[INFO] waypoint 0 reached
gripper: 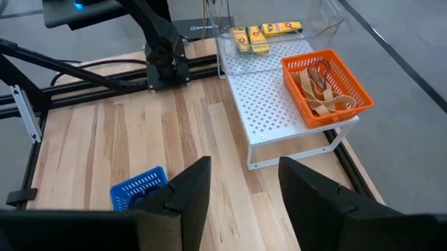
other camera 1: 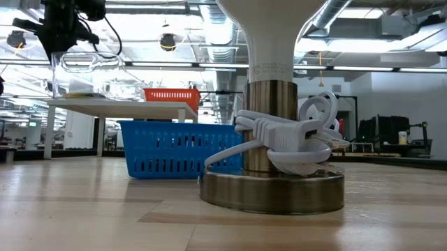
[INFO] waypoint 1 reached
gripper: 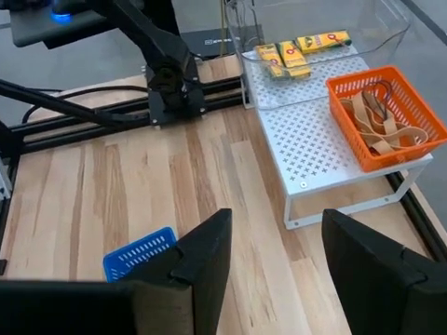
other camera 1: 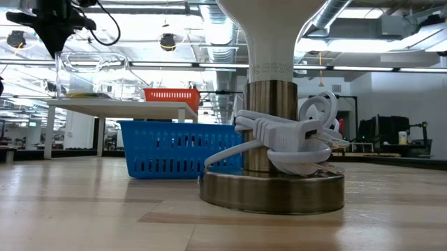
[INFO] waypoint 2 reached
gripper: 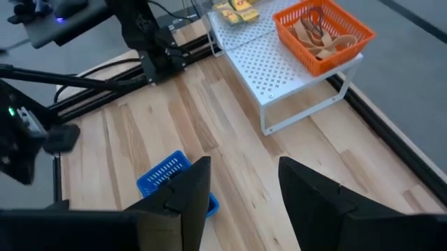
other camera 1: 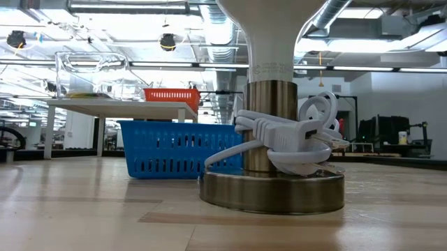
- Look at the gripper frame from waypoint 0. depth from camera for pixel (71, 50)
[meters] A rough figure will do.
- The depth is 2.09 m.
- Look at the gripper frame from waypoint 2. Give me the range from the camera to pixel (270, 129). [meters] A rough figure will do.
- It's 0.54 m away.
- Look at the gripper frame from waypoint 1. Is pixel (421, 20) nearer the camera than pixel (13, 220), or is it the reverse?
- Pixel (13, 220) is closer to the camera.
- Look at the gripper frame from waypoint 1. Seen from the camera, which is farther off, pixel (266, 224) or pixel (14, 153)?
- Pixel (14, 153), I'd say.
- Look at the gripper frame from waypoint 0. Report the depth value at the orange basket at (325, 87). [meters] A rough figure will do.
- I'd estimate 0.47 m.
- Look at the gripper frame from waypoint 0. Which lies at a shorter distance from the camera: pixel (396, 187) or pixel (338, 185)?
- pixel (338, 185)
